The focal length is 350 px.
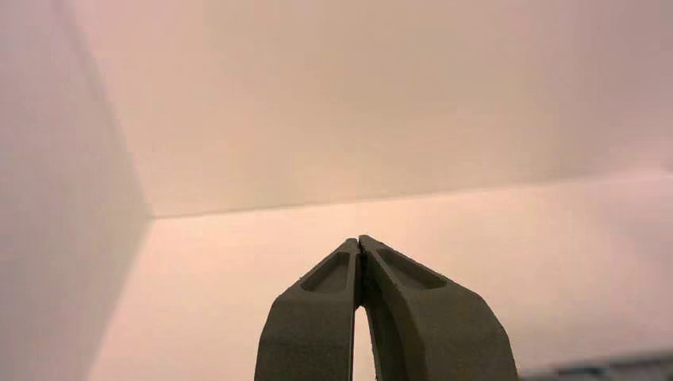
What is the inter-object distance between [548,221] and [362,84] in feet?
1.393

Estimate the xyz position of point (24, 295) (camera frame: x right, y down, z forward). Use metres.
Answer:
(-0.340, 0.114, 0.372)

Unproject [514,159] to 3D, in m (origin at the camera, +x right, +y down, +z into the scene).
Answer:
(0.356, -0.064, 0.681)

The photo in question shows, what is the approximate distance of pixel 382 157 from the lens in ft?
2.125

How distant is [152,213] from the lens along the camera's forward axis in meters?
0.669

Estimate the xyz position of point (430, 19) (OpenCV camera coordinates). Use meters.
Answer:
(0.143, -0.260, 0.515)

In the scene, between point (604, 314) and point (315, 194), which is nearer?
point (604, 314)

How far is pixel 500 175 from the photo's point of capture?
0.701 m

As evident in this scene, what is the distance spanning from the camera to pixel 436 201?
2.252 ft

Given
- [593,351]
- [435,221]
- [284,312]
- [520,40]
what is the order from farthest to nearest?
[435,221], [520,40], [593,351], [284,312]

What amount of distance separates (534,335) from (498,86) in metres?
0.397

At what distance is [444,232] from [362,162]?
19.7 centimetres

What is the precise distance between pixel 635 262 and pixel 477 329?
67.3cm

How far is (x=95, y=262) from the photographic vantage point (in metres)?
0.489

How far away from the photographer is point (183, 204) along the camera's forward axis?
0.662 metres

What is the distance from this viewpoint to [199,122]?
1.891ft

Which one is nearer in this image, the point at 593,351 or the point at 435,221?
the point at 593,351

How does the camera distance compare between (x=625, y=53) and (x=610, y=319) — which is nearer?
(x=610, y=319)

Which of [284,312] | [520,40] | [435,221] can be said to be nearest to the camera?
[284,312]

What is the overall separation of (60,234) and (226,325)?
0.244m

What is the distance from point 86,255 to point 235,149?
0.272 m

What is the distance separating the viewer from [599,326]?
472 millimetres

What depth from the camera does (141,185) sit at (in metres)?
0.633
